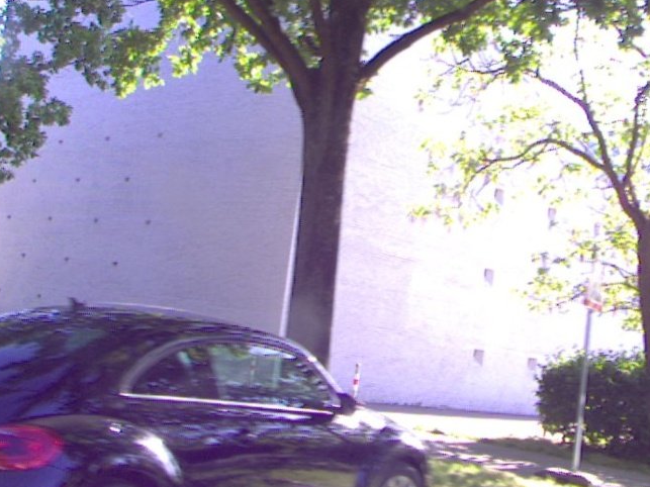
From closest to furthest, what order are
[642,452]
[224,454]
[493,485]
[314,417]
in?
[224,454] < [314,417] < [493,485] < [642,452]

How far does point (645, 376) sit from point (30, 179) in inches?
853

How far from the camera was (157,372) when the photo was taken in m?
5.33

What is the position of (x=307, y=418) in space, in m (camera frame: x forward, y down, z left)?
(6.04, 1.03, 0.10)

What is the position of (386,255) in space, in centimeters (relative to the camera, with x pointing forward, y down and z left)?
(2483, 30, -157)

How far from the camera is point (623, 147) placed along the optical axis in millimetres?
19866

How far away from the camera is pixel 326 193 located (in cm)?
1107

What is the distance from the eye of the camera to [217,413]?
5.50 metres

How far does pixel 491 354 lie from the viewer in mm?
27917

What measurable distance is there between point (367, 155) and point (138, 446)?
19.8 meters

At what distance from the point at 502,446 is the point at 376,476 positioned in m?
10.5

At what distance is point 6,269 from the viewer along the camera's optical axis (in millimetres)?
32565

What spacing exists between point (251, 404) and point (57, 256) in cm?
2597

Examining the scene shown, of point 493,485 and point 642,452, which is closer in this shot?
point 493,485

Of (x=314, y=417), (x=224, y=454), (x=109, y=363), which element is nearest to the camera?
(x=109, y=363)

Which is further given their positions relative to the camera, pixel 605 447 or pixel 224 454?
pixel 605 447

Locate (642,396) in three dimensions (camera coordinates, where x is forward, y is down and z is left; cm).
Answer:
(1686, 256, -557)

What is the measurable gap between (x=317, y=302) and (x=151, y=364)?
581 cm

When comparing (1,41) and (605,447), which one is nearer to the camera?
(605,447)

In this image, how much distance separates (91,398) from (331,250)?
20.9 ft

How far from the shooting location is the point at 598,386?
56.3ft

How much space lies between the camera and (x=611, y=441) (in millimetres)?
16856

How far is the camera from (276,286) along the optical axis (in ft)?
75.2
